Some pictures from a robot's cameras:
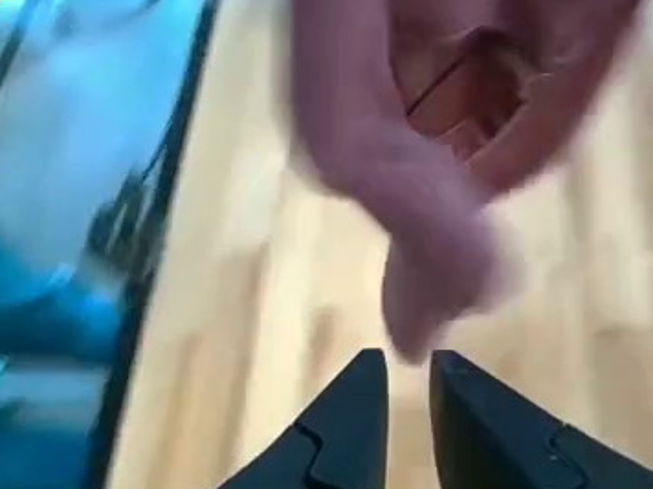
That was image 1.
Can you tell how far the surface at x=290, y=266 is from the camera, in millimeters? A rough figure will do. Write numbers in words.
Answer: four hundred fifty-four millimetres
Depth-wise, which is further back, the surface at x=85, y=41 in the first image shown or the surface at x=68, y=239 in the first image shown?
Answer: the surface at x=85, y=41 in the first image shown
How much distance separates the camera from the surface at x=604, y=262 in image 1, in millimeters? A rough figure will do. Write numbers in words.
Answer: three hundred seventy-five millimetres
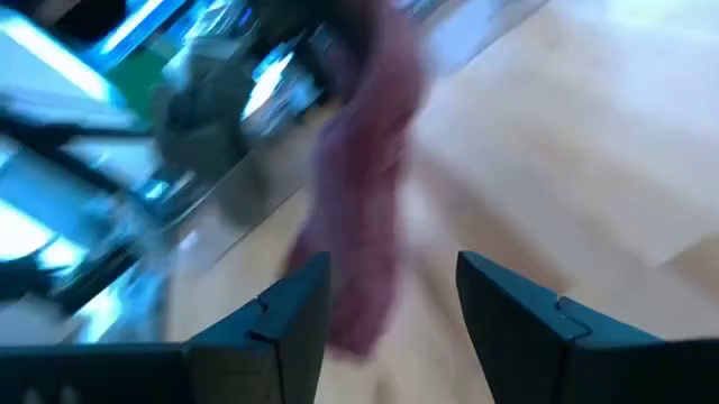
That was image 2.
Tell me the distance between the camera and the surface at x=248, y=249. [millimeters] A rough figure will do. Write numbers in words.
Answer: four hundred seventy-five millimetres
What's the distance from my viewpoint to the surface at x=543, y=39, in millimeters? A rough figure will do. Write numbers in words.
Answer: three hundred eighty-eight millimetres
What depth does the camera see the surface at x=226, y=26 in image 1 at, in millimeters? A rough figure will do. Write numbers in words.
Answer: six hundred twenty-three millimetres
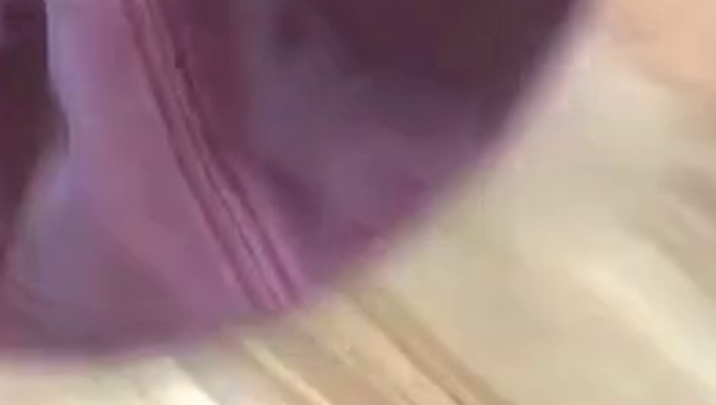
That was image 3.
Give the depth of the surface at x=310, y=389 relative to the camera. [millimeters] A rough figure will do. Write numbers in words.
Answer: two hundred twenty-nine millimetres
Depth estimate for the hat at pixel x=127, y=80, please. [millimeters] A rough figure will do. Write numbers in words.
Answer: two hundred twenty-three millimetres
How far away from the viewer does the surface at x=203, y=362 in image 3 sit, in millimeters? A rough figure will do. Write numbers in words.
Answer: two hundred thirty-three millimetres
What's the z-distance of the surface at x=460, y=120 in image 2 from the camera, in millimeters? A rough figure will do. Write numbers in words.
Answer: three hundred ninety millimetres
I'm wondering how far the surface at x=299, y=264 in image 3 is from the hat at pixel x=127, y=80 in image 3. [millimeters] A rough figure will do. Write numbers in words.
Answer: sixty-three millimetres
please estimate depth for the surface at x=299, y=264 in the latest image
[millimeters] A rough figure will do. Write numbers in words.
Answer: two hundred twenty-nine millimetres
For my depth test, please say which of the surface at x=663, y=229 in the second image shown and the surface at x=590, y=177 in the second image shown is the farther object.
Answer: the surface at x=590, y=177 in the second image shown
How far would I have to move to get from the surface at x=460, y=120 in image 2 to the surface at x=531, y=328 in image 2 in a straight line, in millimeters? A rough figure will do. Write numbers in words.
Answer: three hundred forty-eight millimetres
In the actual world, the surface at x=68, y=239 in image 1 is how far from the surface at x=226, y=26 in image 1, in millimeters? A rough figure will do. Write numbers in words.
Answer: one thousand three hundred fifty-four millimetres
